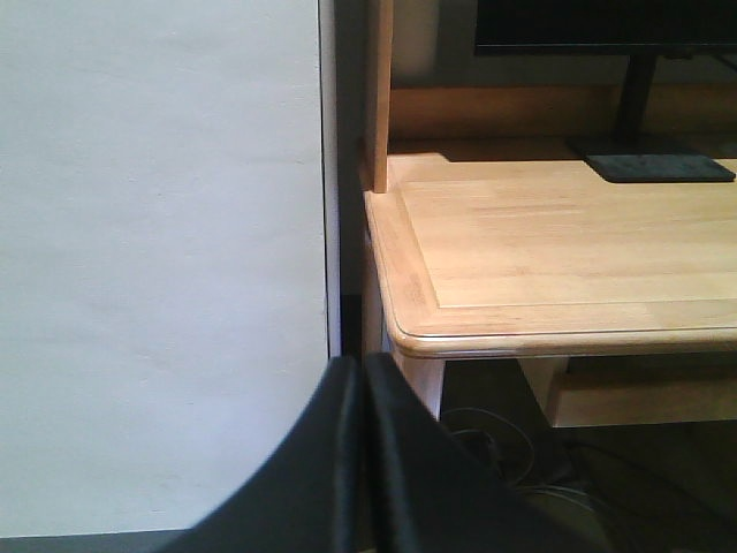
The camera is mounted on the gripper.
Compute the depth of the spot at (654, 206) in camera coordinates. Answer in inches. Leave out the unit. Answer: 27.1
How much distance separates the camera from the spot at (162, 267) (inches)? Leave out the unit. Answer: 29.8
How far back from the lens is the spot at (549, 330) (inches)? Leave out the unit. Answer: 18.7
